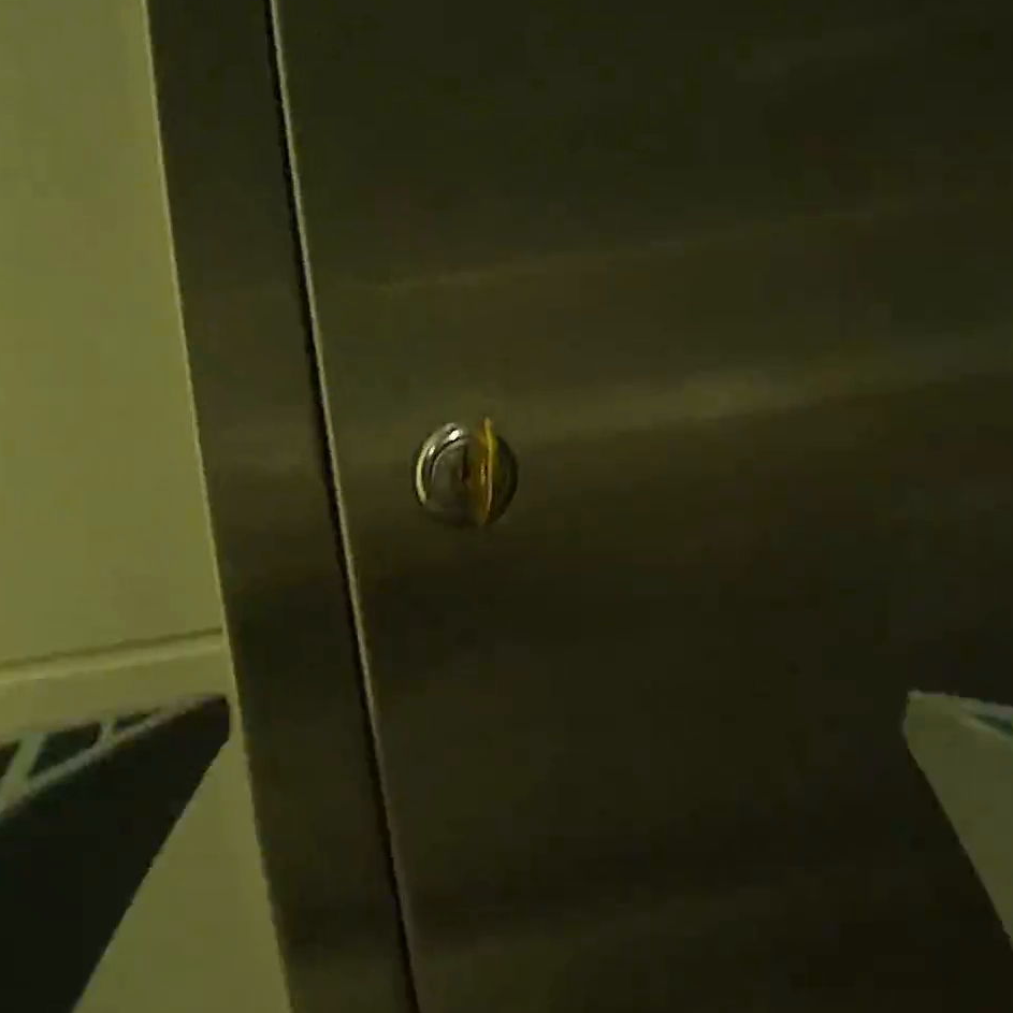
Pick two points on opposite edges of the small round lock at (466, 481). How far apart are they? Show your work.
True size ≈ 2.2 cm
Edge pixels: (466, 422), (466, 527)
Size in pixels = 527 − 422 = 105 px
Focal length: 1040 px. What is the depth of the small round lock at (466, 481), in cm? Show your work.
Distance = focal length × true size ÷ size in pixels = 1040 × 2.2 ÷ 105 = 21.8 cm
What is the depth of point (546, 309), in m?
0.23
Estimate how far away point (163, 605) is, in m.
0.21
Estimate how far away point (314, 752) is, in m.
0.21
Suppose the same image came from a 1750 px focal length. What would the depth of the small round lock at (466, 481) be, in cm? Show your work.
Distance = focal length × true size ÷ size in pixels = 1750 × 2.2 ÷ 105 = 36.7 cm
